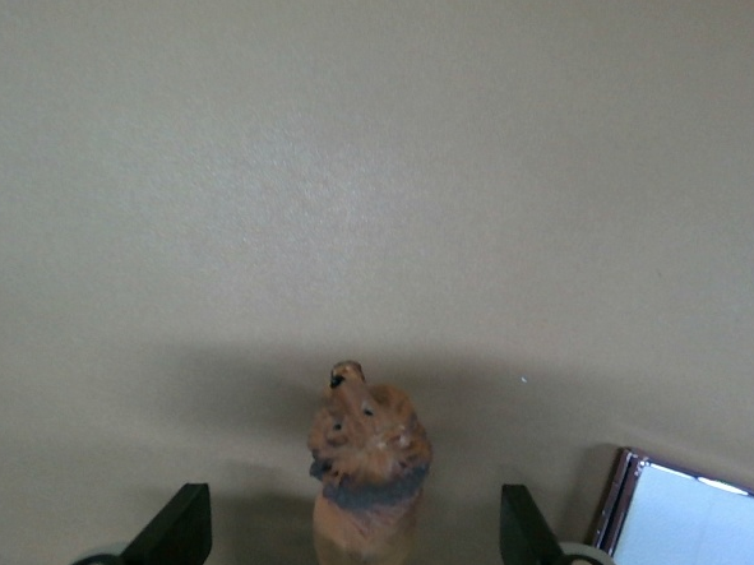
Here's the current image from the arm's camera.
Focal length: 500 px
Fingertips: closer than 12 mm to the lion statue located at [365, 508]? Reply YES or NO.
NO
